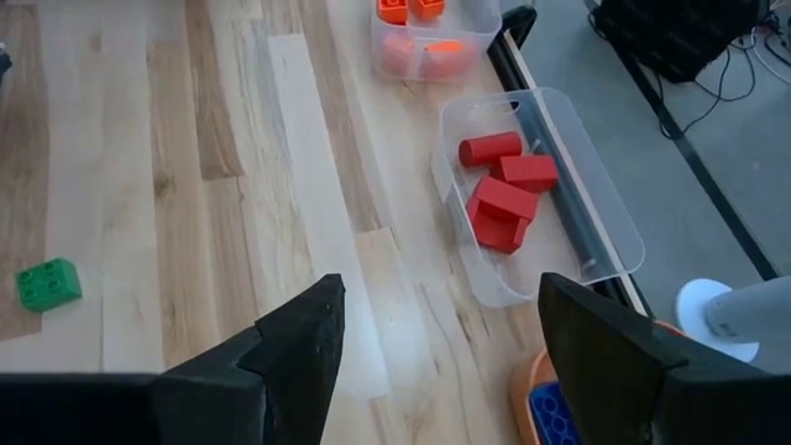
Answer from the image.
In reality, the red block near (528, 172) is 1.4 in wide.
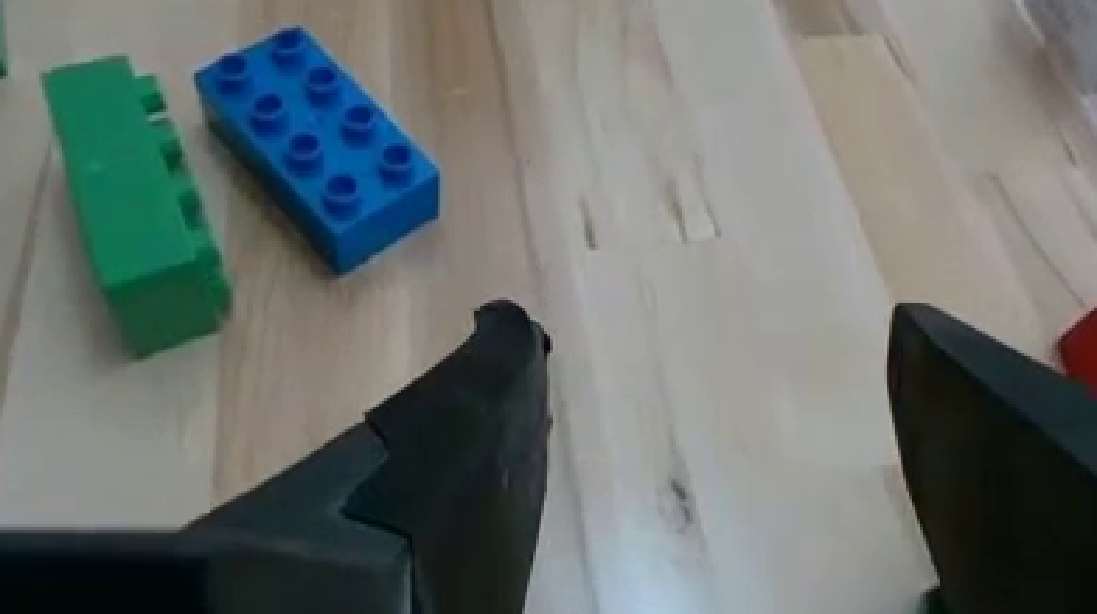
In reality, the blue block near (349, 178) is 1.4 in wide.
